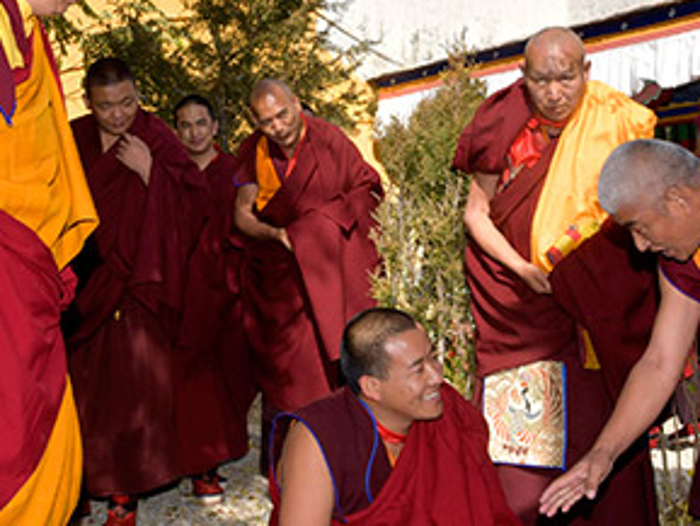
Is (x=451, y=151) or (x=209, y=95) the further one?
(x=209, y=95)

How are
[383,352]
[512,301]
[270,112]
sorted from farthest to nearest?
[270,112], [512,301], [383,352]

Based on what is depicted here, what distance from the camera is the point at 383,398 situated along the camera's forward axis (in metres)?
3.16

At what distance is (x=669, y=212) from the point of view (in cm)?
303

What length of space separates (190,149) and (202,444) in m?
1.61

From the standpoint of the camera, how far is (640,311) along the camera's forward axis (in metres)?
4.02

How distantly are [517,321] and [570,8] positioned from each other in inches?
437

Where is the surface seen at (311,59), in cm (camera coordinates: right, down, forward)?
(-32, -170, 966)

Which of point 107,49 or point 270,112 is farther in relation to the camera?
point 107,49

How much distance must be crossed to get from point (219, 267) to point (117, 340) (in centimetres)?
69

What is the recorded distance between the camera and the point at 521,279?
14.0ft

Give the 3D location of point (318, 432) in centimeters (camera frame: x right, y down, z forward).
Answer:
(-8, 45, 309)

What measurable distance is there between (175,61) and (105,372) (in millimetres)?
4870

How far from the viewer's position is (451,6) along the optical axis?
44.2ft

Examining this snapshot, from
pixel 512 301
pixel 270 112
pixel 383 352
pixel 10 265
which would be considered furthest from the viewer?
pixel 270 112

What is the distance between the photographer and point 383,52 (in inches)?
507

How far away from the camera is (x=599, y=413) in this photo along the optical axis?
164 inches

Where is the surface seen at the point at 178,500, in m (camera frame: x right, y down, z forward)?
(-0.78, 1.07, 5.30)

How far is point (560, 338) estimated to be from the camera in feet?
13.9

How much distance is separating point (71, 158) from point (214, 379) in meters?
2.82

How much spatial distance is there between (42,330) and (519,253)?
7.16ft

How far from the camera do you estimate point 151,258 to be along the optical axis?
16.5 ft
